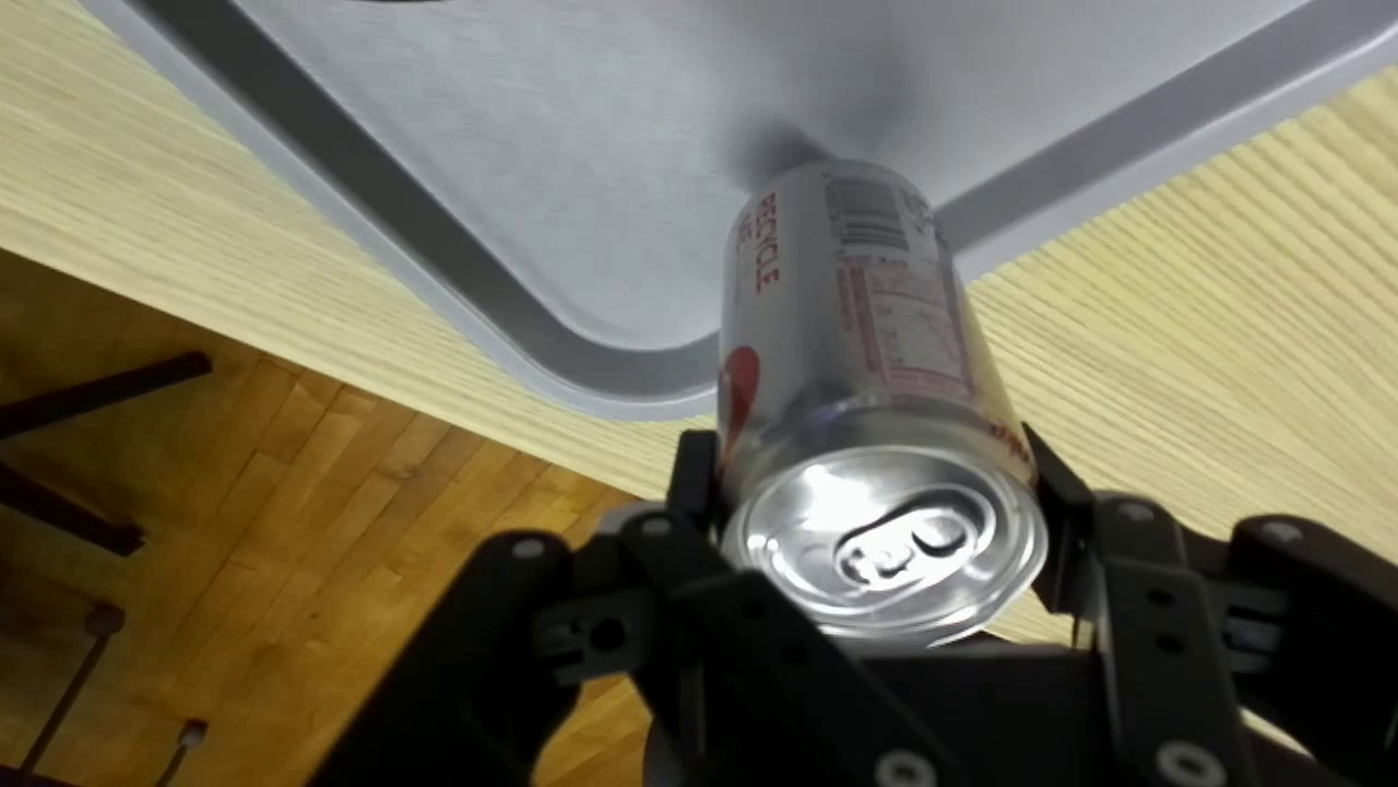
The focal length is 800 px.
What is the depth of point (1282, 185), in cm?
24.5
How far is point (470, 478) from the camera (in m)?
1.387
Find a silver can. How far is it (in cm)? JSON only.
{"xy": [845, 307], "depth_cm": 15.0}
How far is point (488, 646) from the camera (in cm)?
9.5
